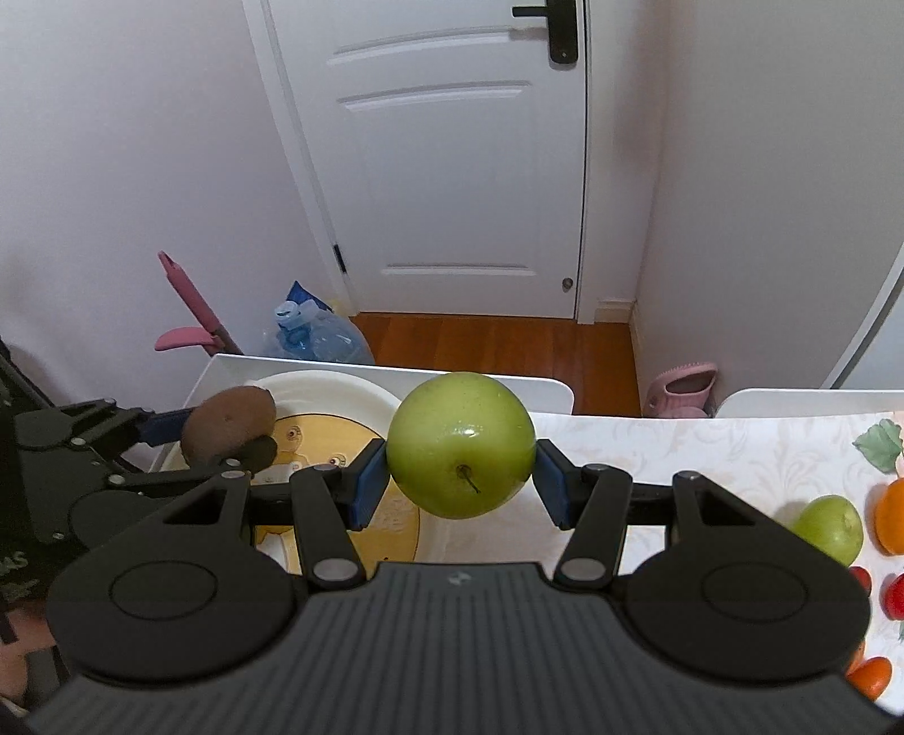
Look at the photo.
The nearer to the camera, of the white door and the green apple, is the green apple.
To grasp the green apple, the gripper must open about 5 centimeters.
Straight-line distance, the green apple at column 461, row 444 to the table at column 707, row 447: 21 centimeters.
